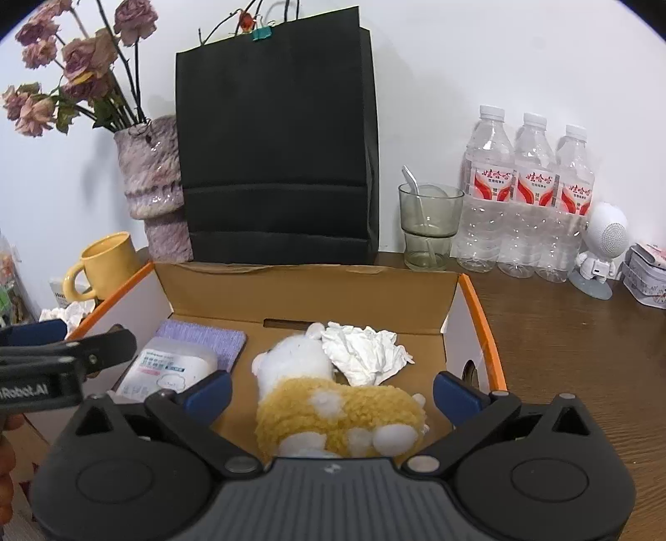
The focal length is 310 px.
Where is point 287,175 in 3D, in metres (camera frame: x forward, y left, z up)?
(0.331, 0.054, 0.141)

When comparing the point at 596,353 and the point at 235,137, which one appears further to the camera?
the point at 235,137

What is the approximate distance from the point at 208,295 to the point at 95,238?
61.3cm

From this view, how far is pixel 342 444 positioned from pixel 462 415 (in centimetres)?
7.5

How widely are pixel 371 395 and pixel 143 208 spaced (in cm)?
41.8

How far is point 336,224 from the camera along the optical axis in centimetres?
34.6

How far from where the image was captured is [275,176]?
0.335m

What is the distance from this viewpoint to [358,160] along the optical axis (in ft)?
0.967

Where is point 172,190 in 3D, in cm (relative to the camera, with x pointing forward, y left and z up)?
(39.3, 24.0, 16.1)

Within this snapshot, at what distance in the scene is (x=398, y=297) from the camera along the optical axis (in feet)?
0.917

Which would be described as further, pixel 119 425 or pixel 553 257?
pixel 553 257

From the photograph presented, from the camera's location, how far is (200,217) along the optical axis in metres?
0.387

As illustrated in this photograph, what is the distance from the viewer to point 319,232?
358mm

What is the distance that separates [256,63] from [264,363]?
322 millimetres

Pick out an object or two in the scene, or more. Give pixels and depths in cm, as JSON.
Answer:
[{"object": "black bag", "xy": [277, 146], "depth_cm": 31.5}]

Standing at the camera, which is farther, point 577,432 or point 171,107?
point 171,107

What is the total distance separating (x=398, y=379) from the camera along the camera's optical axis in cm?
25.3

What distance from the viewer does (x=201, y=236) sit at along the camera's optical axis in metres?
0.403
